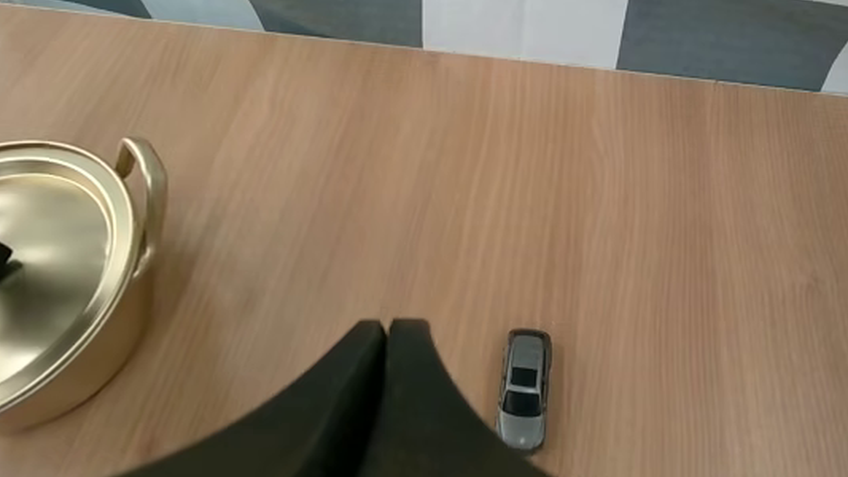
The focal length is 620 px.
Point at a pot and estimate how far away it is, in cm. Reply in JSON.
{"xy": [59, 314], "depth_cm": 31.1}
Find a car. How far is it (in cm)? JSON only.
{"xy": [524, 388], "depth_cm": 33.0}
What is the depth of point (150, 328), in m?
0.376
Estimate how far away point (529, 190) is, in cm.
42.5
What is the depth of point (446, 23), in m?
0.493
